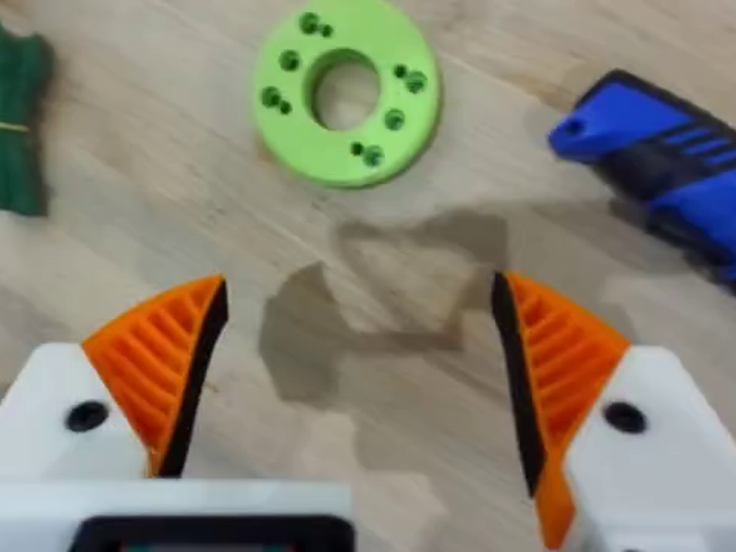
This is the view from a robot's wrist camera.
- pixel (26,63) z-depth: 0.285 m.
- dist pixel (566,204) to pixel (200,193): 0.186 m.
- pixel (26,63) ↔ pixel (423,230) distance: 0.226 m.
- line length pixel (450,59) to pixel (500,388): 0.164 m.
- pixel (566,204) distance to camera: 0.271 m.
